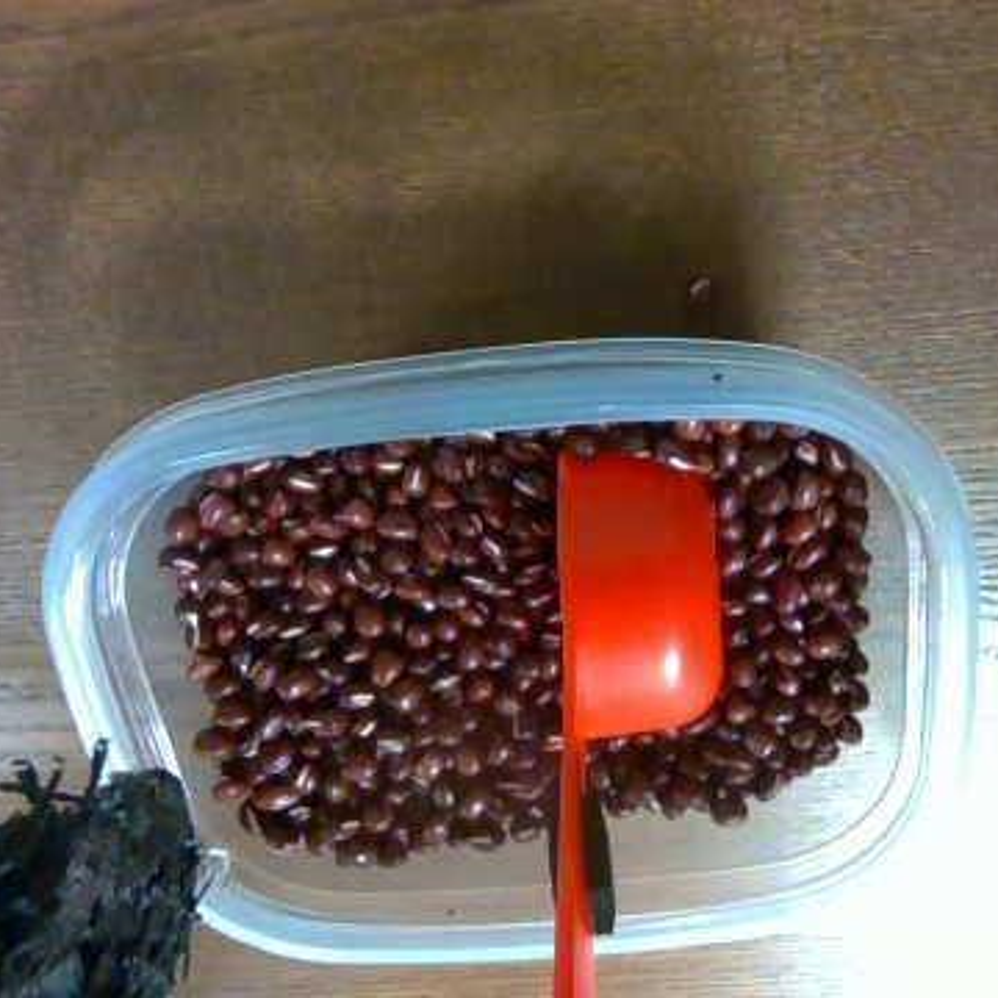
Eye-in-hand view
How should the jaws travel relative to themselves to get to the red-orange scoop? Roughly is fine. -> 0 cm left, 0 cm up and 8 cm forward, relative to the hand.
